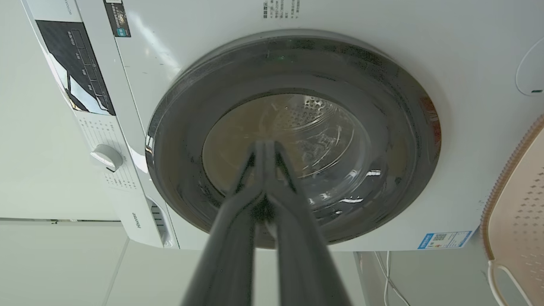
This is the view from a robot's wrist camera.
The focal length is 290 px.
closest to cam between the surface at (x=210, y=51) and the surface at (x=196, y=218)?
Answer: surface at (x=210, y=51)
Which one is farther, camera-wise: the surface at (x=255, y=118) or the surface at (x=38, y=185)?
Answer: surface at (x=38, y=185)
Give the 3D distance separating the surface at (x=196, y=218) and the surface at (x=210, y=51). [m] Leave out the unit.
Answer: 0.35
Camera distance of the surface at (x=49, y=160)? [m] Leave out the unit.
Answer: 1.28
